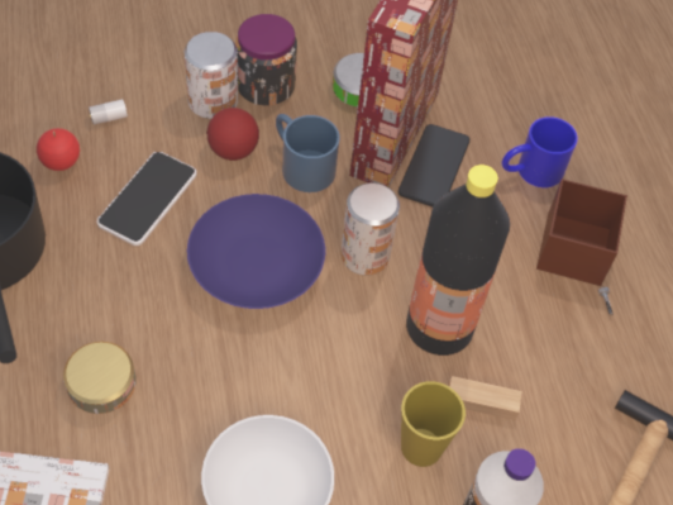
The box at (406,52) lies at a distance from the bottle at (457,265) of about 0.27 metres.
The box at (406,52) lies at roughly 1.26 metres from the camera.
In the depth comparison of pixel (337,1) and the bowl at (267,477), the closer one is the bowl at (267,477).
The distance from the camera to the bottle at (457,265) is 1.17 metres.
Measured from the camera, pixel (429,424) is 1.27 metres away.
